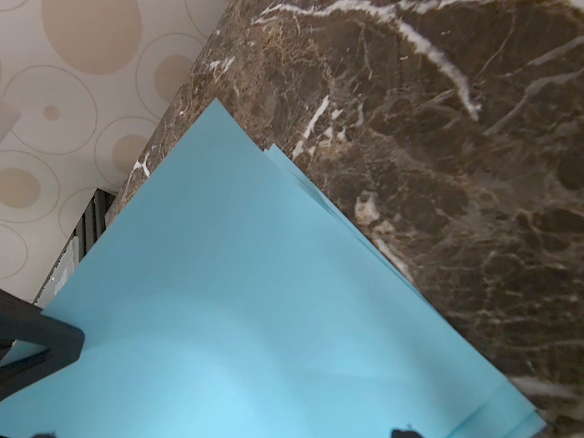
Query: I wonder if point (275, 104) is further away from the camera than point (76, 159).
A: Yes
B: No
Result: B: No
